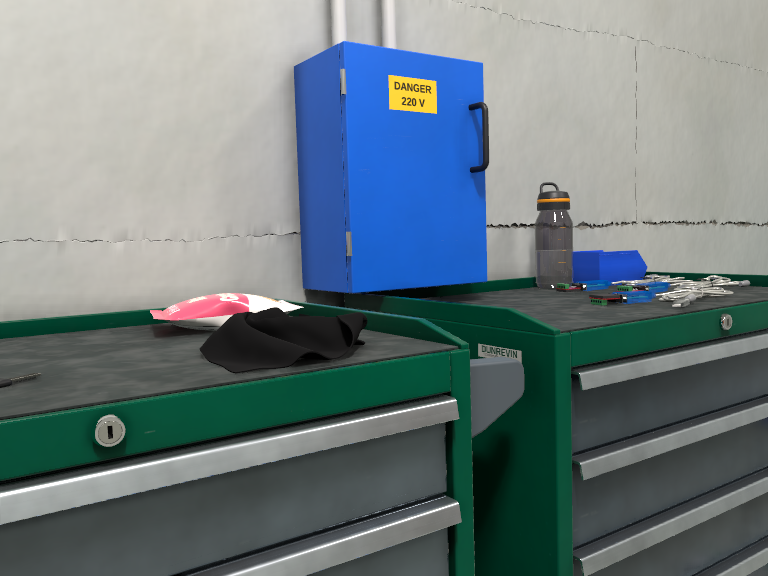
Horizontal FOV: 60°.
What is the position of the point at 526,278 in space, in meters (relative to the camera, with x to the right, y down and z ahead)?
(0.285, -0.019, 1.334)

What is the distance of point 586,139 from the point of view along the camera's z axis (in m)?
1.479

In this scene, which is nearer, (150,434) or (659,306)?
(150,434)

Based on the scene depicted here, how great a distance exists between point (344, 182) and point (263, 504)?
533 millimetres

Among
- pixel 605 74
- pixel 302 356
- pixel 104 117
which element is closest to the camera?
pixel 302 356

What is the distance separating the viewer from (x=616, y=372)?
77.9cm

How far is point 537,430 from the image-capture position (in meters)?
0.767

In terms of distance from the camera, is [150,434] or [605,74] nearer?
[150,434]

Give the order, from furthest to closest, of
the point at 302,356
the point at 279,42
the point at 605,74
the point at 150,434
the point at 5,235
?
1. the point at 605,74
2. the point at 279,42
3. the point at 5,235
4. the point at 302,356
5. the point at 150,434

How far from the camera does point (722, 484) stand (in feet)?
3.133

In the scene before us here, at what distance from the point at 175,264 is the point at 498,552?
60.0 centimetres

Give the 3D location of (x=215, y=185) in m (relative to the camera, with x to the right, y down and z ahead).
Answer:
(-0.256, -0.156, 1.015)

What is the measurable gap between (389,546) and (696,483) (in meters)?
0.528

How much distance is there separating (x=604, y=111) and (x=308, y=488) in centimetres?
122.8

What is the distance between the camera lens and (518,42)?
135.1 centimetres

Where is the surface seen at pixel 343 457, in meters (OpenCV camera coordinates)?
(-0.036, 0.152, 0.598)

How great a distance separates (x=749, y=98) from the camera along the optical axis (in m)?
1.845

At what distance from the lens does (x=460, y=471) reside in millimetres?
666

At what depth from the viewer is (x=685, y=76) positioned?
167.4 centimetres

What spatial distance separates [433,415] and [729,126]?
1.564 m

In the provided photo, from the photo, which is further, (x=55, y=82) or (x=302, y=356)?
(x=55, y=82)

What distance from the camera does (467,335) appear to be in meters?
0.858

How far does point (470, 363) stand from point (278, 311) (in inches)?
8.20
